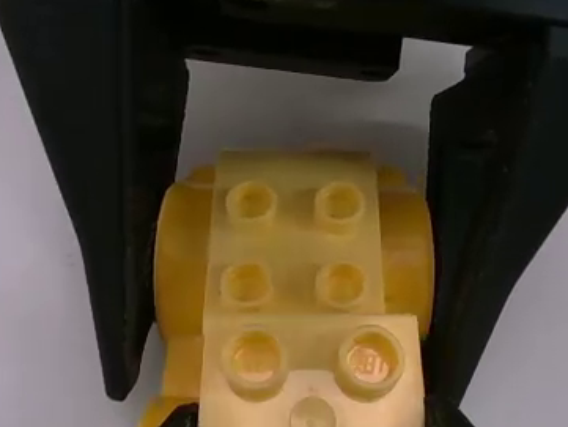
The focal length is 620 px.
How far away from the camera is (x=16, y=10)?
92mm

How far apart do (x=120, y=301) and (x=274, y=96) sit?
8.7 centimetres

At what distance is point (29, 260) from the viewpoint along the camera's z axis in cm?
15.4

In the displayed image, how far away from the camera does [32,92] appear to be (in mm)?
97

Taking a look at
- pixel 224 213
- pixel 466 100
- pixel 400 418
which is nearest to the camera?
pixel 400 418

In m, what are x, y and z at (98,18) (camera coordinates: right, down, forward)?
(-0.027, -0.029, 0.091)

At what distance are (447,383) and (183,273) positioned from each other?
0.06 meters

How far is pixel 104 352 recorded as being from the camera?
0.12 m

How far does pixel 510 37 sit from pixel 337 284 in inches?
2.01

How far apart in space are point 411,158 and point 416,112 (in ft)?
0.05

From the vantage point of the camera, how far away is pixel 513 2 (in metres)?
0.09

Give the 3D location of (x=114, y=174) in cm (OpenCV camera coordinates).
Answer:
(-2.8, -0.6, 10.2)

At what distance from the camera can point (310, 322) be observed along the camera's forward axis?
93 mm

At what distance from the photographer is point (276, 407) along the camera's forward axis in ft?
0.29

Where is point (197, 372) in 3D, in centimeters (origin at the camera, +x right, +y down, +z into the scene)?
(-1.4, 2.7, 10.4)

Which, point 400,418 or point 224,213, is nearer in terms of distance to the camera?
point 400,418

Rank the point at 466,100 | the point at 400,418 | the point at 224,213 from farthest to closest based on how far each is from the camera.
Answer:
1. the point at 466,100
2. the point at 224,213
3. the point at 400,418

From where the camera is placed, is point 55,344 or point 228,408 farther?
point 55,344

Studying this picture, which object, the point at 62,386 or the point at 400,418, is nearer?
the point at 400,418

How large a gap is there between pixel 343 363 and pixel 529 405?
72 mm

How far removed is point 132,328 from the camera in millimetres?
116

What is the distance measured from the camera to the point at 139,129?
4.10 inches

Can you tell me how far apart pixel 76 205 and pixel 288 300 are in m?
0.04
